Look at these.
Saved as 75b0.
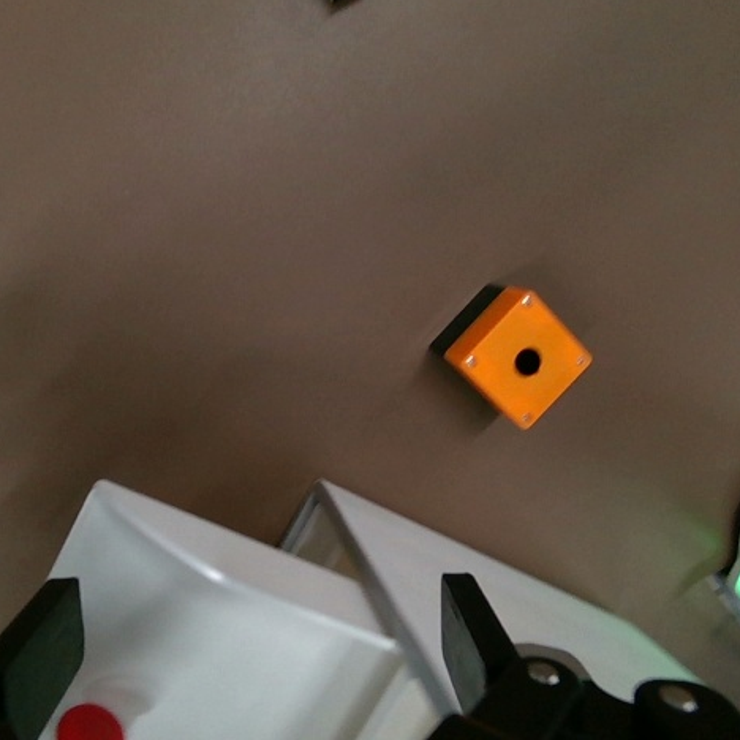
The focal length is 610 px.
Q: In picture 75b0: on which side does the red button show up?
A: left
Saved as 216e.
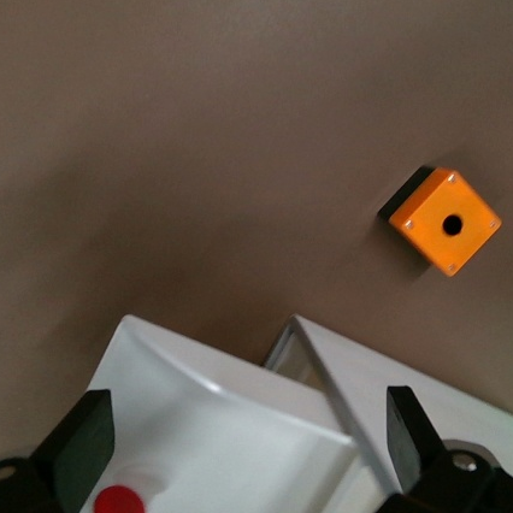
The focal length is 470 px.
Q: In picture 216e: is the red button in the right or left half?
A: left
